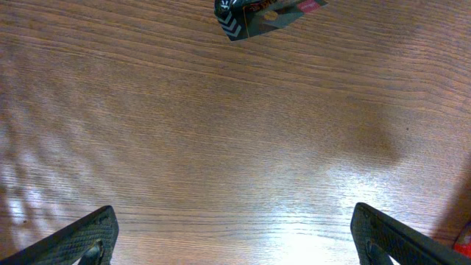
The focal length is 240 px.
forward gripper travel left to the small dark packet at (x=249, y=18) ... 4.8 in
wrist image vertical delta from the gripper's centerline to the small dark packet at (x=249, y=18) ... up 2.8 in
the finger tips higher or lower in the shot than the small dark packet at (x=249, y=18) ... lower
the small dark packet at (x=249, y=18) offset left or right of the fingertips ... right 0.4 in
